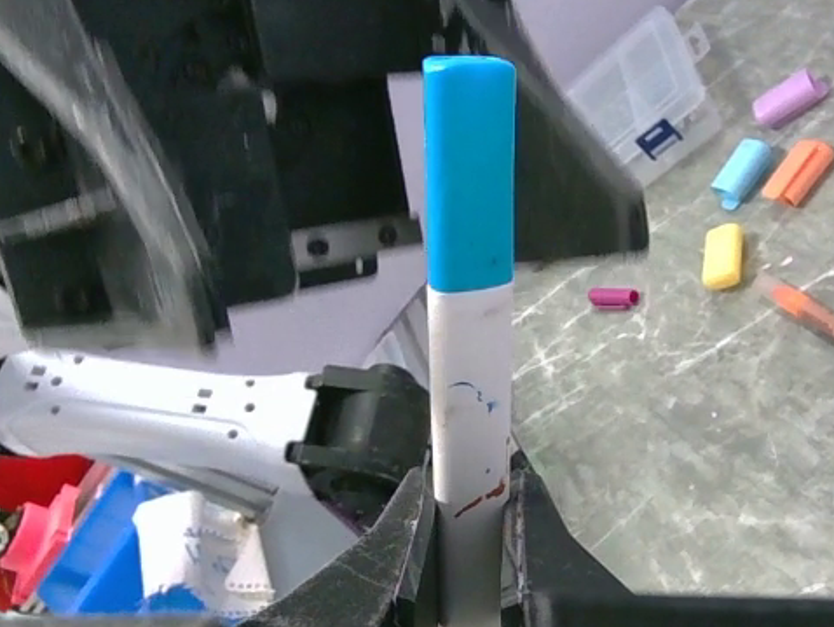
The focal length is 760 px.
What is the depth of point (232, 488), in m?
0.78
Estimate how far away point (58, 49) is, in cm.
12.8
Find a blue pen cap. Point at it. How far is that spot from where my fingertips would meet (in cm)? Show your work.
Where the fingertips would meet: at (485, 488), depth ≈ 14.9 cm
Blue pen cap: at (749, 161), depth ≈ 48.6 cm
Forward = object depth - fingertip depth = 48.6 - 14.9 = 33.7 cm
Right of the fingertips ≈ 15.7 cm
Down from the fingertips ≈ -16.7 cm
Total distance = √(forward² + right² + down²) = √(33.7² + 15.7² + (-16.7)²) = 40.8 cm
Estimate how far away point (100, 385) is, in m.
0.45
